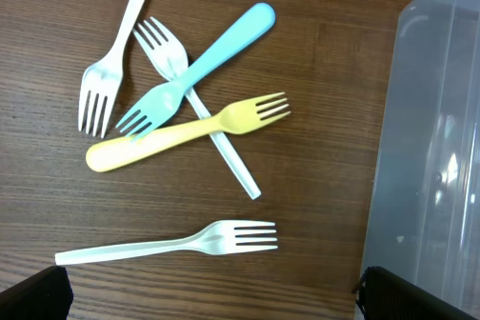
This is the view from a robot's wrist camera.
Suppose a sheet of paper hides the photo's left half. Would most of the pale blue utensil at pixel (151, 112) be hidden?
yes
If the picture were mirrored vertically, on which side of the yellow fork at pixel (115, 152) would the white fork at pixel (216, 241) show up, left or right?
right
Suppose the picture is drawn on a screen starting at its top row. Which shows up first, the white fork at pixel (216, 241) or the yellow fork at pixel (115, 152)?
the yellow fork
